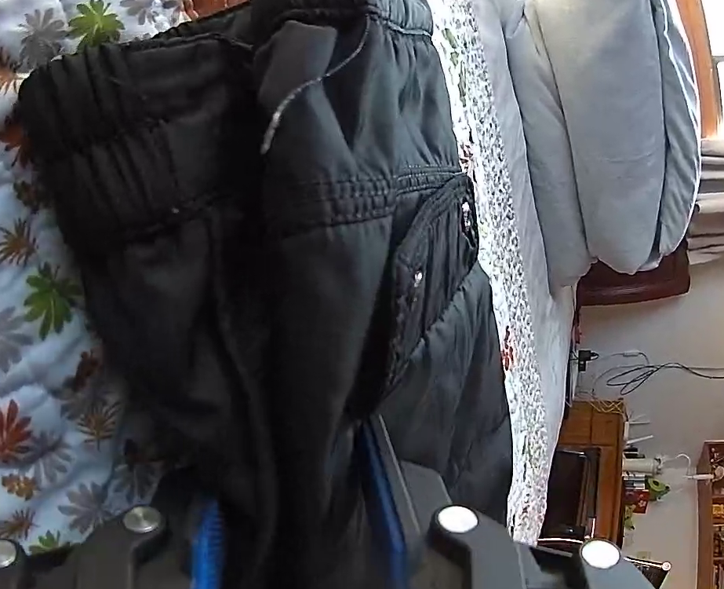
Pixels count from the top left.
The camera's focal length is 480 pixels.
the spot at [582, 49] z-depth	78.8 centimetres
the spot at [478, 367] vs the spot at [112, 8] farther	The spot at [478, 367]
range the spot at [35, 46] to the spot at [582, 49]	97.5 centimetres
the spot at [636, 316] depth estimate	217.5 centimetres
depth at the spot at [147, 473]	11.2 centimetres
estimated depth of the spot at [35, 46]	7.4 centimetres
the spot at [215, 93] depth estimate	8.8 centimetres
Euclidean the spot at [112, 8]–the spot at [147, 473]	12.0 centimetres
